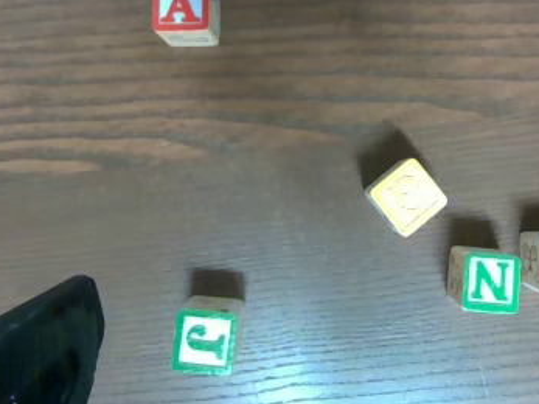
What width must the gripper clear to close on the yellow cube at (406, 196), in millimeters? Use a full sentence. The real width of the yellow cube at (406, 196) is roughly 32 mm.
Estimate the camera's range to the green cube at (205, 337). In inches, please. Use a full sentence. The camera sees the green cube at (205, 337) at a depth of 9.8 in.
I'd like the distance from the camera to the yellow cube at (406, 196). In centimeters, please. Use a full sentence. The distance from the camera to the yellow cube at (406, 196) is 26.0 cm.
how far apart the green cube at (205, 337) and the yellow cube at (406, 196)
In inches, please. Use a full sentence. The vector from the green cube at (205, 337) to the yellow cube at (406, 196) has a length of 4.8 in.
